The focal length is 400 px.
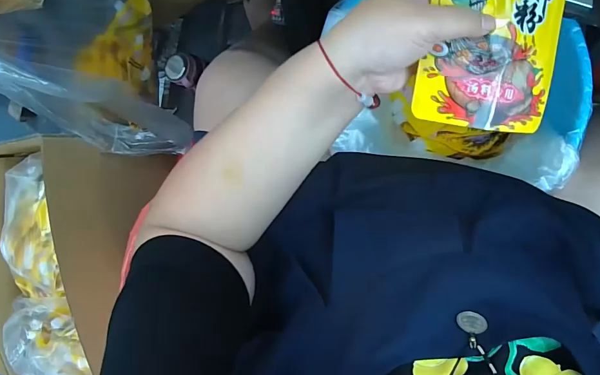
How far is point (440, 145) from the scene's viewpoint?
2.097 ft

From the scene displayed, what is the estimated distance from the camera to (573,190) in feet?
1.438

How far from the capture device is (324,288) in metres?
0.332

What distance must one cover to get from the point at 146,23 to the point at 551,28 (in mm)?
788

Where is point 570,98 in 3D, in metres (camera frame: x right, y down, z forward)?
(0.353, -0.115, 0.429)

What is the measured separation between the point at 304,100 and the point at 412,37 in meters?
0.087

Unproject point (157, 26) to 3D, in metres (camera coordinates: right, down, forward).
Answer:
(-0.438, -0.436, 1.040)

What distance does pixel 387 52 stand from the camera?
0.842 ft

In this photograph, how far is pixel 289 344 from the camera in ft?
0.875

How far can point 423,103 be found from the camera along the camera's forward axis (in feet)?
0.933

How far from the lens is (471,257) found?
0.338 m

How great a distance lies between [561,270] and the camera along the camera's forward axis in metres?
0.337

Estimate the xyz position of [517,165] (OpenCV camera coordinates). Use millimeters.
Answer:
(304, -27, 501)

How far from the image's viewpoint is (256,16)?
893 mm
